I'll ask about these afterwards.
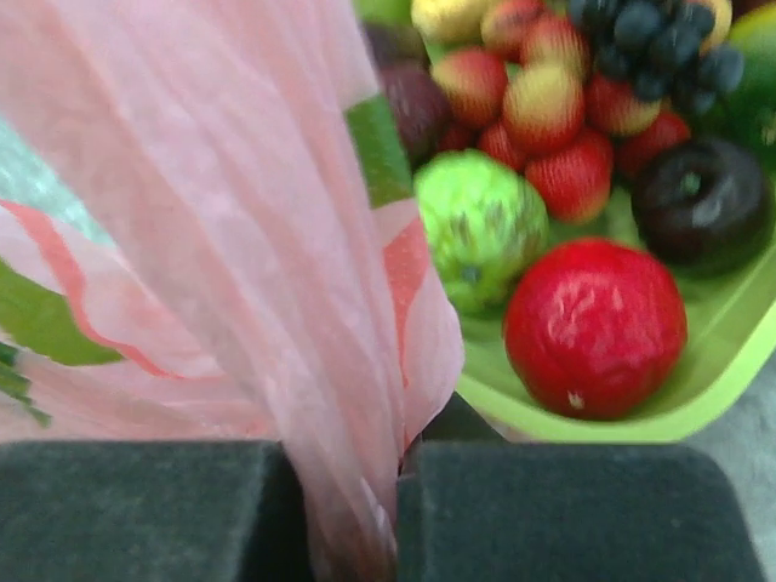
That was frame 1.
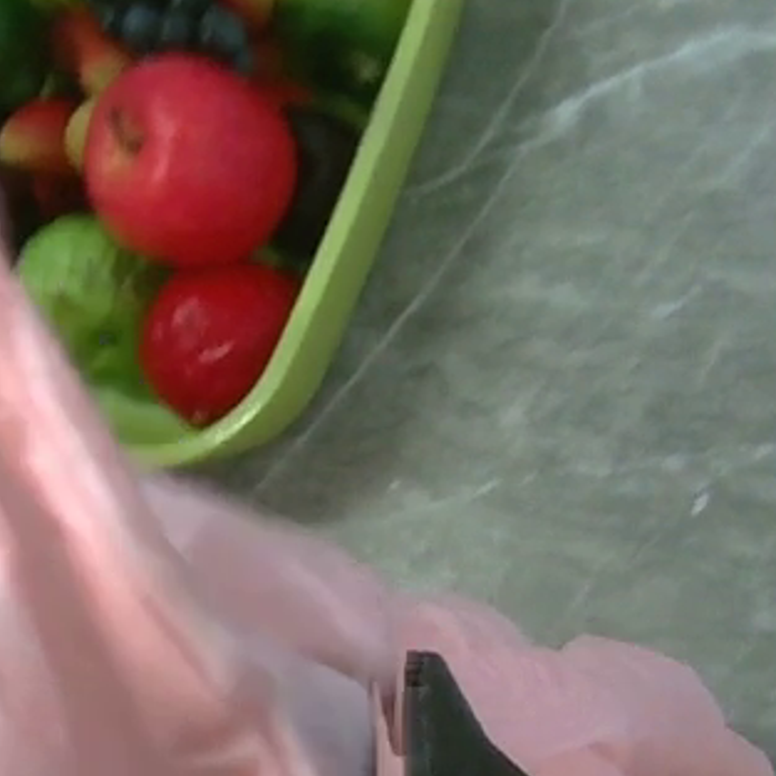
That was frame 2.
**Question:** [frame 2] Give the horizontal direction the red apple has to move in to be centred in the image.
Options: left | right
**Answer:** right

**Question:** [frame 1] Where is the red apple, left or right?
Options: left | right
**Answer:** right

